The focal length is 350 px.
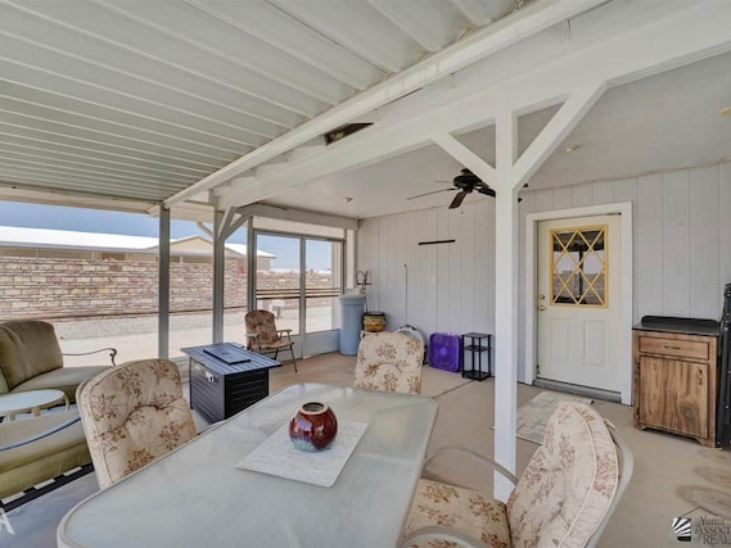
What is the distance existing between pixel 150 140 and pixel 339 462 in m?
2.84

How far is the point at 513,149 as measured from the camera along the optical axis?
77.4 inches

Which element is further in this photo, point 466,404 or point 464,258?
point 464,258

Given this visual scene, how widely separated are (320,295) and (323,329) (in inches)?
24.6

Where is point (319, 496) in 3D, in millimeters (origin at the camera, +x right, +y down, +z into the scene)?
(-141, 667, 1055)

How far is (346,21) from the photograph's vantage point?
150 cm

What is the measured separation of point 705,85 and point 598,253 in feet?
7.99

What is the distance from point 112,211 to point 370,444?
16.2 feet

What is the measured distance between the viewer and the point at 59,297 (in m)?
4.24

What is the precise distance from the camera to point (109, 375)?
1.43 metres

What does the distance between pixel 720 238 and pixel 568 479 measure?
12.5 ft

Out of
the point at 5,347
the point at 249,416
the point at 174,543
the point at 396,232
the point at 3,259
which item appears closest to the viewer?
the point at 174,543

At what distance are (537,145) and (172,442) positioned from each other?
90.0 inches

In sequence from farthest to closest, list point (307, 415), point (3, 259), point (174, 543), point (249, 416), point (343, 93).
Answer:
1. point (3, 259)
2. point (343, 93)
3. point (249, 416)
4. point (307, 415)
5. point (174, 543)

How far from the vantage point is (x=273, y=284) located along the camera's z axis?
5.78m

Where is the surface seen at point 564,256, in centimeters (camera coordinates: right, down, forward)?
(247, -22, 448)

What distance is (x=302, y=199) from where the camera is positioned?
5104 millimetres

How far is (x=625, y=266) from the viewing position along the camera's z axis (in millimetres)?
3918

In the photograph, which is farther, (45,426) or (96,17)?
(45,426)

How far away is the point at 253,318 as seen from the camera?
5.08 meters

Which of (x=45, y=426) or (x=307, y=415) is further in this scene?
(x=45, y=426)

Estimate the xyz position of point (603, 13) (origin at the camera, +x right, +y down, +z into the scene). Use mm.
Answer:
(1018, -1120, 1547)

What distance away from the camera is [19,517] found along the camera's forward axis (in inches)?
77.0
